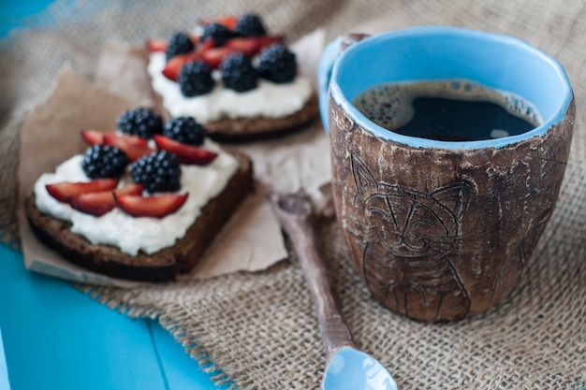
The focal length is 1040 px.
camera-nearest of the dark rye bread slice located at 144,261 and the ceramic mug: The ceramic mug.
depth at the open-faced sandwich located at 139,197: 44.9cm.
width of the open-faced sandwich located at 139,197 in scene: 10.0cm.
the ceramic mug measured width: 8.5cm.
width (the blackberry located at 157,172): 2.1cm.
